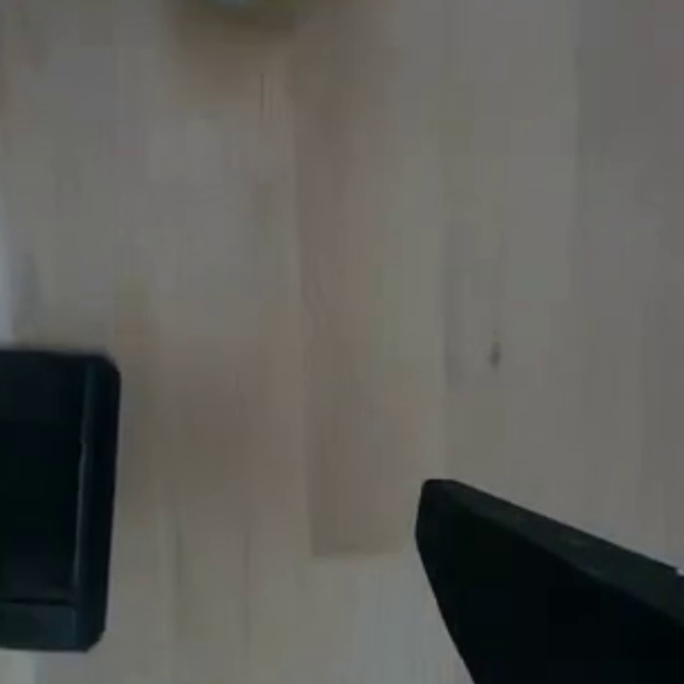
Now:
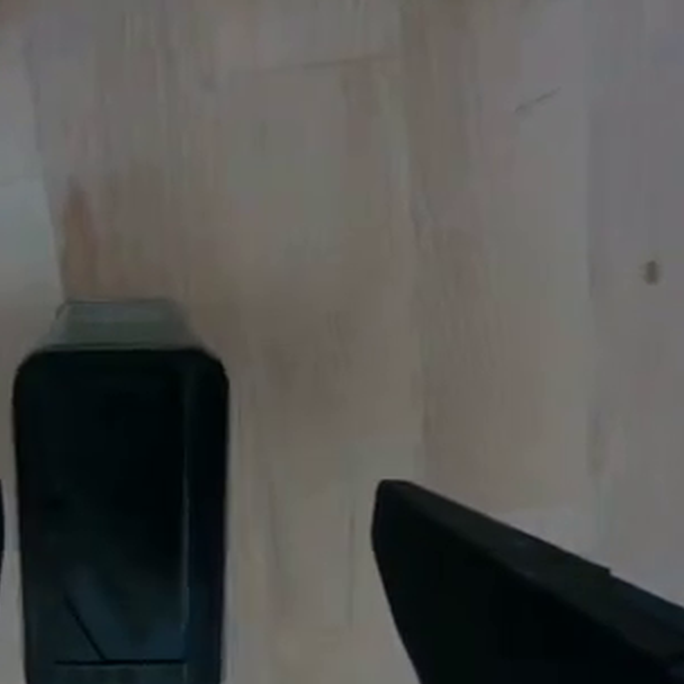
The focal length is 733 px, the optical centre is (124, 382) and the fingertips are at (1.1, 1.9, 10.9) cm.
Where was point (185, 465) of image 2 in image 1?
[81, 439]
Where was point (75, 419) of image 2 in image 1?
out of view
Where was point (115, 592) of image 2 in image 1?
[22, 544]
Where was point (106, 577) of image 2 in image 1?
[16, 531]
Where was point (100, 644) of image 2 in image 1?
[6, 586]
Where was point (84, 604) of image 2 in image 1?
out of view
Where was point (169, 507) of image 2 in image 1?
[68, 471]
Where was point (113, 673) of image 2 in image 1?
[16, 612]
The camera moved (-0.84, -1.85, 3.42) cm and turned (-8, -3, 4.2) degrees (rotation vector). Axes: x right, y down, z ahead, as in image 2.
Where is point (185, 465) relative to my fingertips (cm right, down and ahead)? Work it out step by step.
Match in image 1: (81, 439)
Lens distortion: small
Corrected for the turn = (81, 439) rotated by (8, 3, -4.2) degrees = (120, 338)
Parallax in y = 338 - 465 = -127 px
Pixels from centre = 338 - 382 = -44 px
Depth = (focal length * move down - pixels from centre * move ahead) / parallax = (733 * (-1.85) - (-44) * 3.42) / (-127) = (-1356.05 - (-150.48)) / (-127) = -1205.57 / (-127) = 9.5 cm
Right of the camera = (x - centre x) * depth / focal length = (185 - 124) * 9.5 / 733 = 0.8 cm
Down from the camera = (y - centre y) * depth / focal length = (465 - 382) * 9.5 / 733 = 1.1 cm
Offset = (right, down, depth) - fingertips = (0.8, 1.1, 9.5) - (1.1, 1.9, 10.9) = (-0.3, -0.8, -1.4) cm
Between the fingers? maybe
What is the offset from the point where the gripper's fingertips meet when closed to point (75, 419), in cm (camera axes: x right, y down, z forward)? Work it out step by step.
Match in image 1: out of view, so can't triangulate
Depth by eye ≈ 10.0 cm
Right of the camera = (x - centre x) * depth / focal length = (75 - 124) * 10.0 / 733 = -0.7 cm
Down from the camera = (y - centre y) * depth / focal length = (419 - 382) * 10.0 / 733 = 0.5 cm
Offset = (right, down, depth) - fingertips = (-0.7, 0.5, 10.0) - (1.1, 1.9, 10.9) = (-1.8, -1.4, -0.9) cm
Between the fingers? maybe
